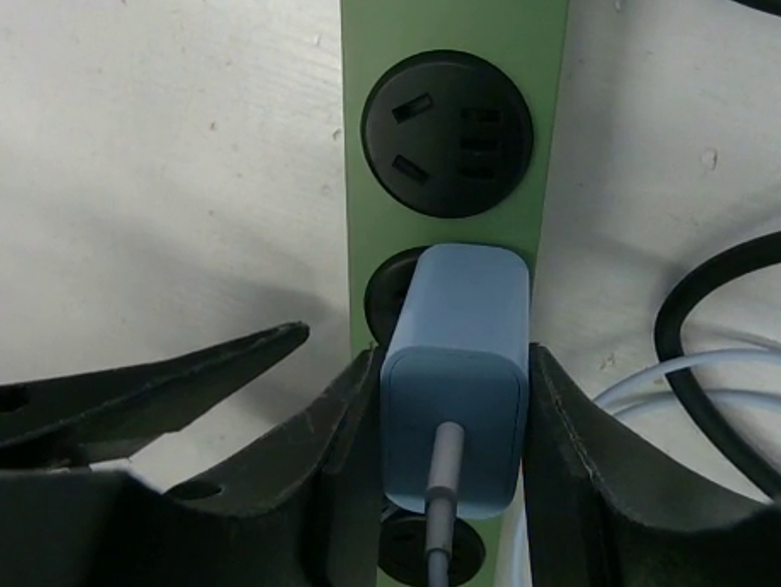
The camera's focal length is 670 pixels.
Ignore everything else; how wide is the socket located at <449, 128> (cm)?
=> 3.7 centimetres
